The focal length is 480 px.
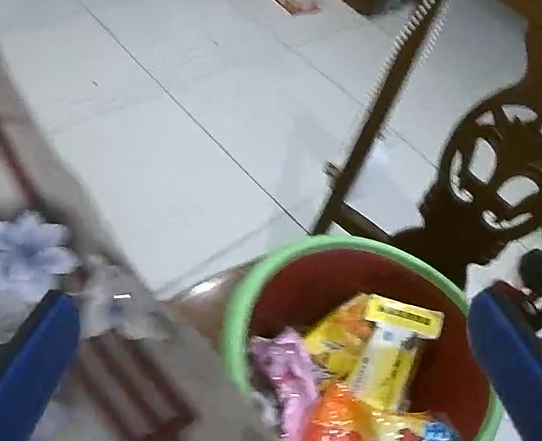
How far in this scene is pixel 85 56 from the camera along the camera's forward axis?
4.974 feet

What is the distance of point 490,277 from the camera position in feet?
4.40

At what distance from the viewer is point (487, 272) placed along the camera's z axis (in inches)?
53.28

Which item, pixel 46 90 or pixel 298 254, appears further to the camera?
pixel 46 90

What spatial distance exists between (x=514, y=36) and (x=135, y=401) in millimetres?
3076

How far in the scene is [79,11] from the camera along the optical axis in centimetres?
167.4

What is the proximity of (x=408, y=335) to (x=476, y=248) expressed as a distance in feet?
0.73

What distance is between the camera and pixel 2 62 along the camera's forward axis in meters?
0.39

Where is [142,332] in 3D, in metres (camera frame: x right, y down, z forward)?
(-0.074, 0.066, 0.266)

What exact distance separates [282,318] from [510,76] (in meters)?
2.27

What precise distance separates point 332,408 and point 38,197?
0.961 ft

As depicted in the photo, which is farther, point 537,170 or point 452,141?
point 452,141

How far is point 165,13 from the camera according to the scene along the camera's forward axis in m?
1.78

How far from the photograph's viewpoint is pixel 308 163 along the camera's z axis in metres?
1.46

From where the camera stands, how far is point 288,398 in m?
0.43

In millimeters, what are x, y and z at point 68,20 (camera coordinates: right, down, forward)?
(-792, -750, 1621)

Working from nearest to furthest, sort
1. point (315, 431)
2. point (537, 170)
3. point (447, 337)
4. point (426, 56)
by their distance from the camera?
point (315, 431), point (447, 337), point (537, 170), point (426, 56)

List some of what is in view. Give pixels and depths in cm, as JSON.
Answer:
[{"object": "yellow box", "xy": [388, 347], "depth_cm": 43.4}, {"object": "orange snack bag", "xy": [356, 435], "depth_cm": 38.0}, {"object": "pink wrapper", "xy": [282, 372], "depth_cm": 43.9}]
